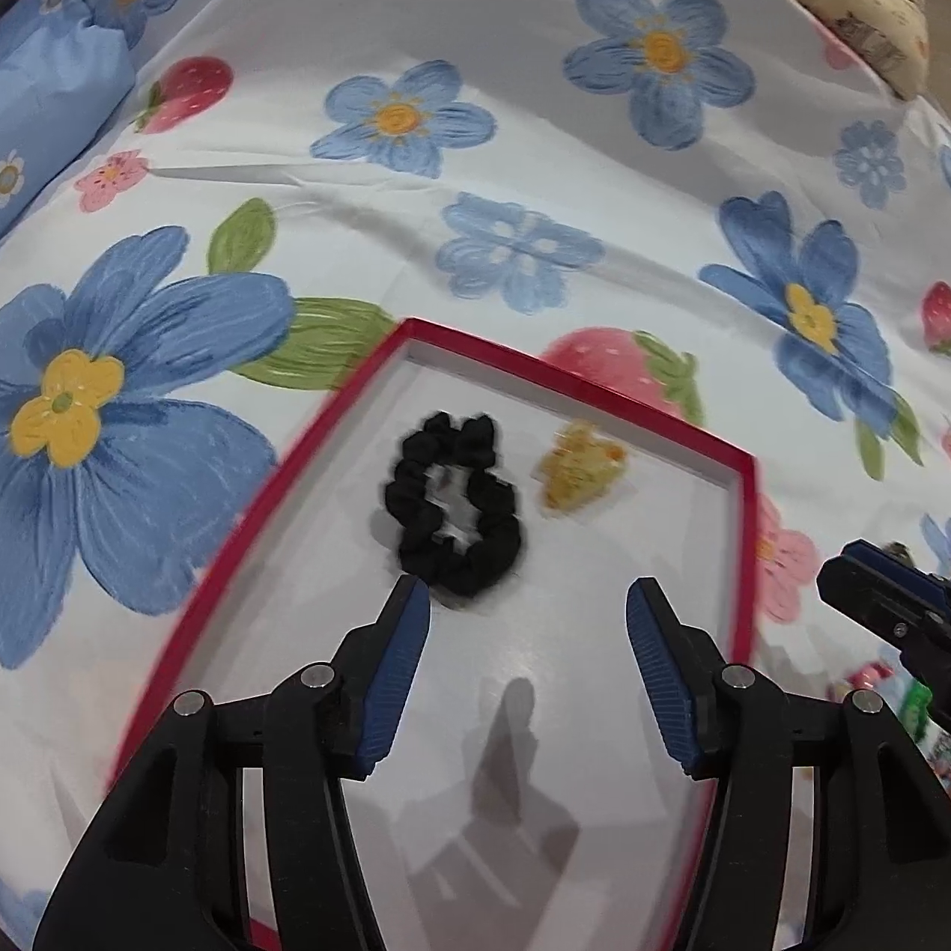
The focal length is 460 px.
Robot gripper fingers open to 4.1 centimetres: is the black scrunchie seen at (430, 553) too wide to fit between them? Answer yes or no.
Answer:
Yes.
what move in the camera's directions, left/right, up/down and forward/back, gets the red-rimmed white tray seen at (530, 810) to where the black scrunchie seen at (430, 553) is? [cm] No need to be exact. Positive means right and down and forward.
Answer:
-4, -10, 4
